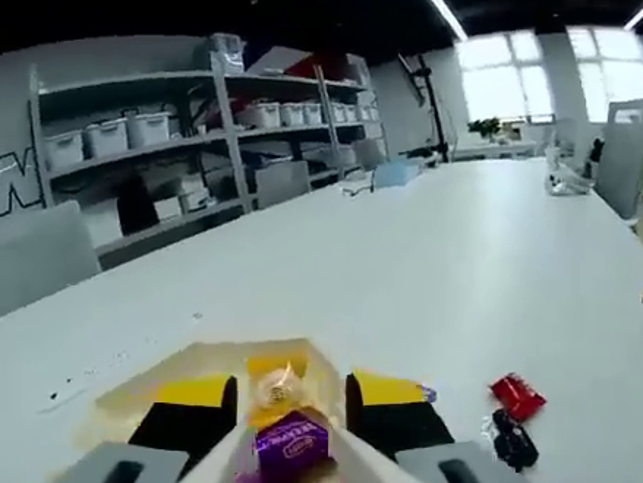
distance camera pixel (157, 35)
2.15 metres
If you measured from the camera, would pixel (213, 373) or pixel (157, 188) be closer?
pixel (213, 373)
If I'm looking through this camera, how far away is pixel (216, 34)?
2.13 metres
